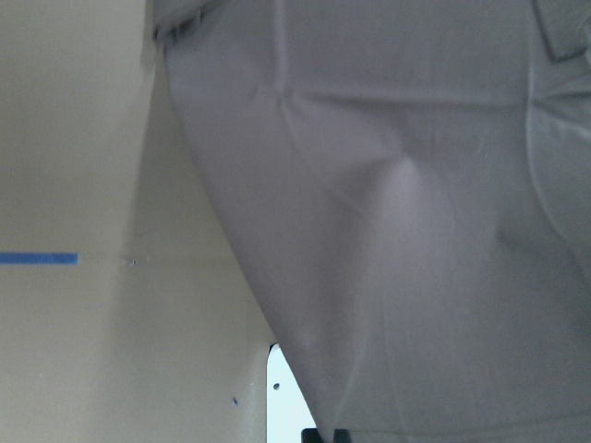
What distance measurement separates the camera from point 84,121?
37.7 centimetres

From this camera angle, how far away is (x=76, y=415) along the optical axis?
38.4 centimetres

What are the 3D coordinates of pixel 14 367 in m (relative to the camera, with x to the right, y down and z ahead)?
(-0.244, 0.125, 0.370)

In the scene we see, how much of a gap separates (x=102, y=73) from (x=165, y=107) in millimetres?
61

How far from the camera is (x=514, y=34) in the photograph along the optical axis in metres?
0.43

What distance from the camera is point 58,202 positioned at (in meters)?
0.38

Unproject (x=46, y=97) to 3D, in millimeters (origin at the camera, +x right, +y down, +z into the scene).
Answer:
(-215, -110, 370)

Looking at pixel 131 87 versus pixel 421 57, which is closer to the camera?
pixel 131 87

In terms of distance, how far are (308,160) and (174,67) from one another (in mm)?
148

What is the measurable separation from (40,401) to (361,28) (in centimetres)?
44.6

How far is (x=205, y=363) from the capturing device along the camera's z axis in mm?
410

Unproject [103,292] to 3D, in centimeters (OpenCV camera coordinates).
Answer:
(-17.2, 6.1, 38.6)

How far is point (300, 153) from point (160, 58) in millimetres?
153

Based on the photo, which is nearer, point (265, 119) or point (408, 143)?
point (265, 119)

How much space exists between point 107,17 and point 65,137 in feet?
0.37

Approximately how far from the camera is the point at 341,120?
1.288ft

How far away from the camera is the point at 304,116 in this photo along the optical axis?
38.4 cm

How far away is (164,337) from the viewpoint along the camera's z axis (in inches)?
15.79

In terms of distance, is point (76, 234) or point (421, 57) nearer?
point (76, 234)

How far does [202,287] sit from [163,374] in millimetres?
88

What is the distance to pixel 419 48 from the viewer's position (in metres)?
0.41
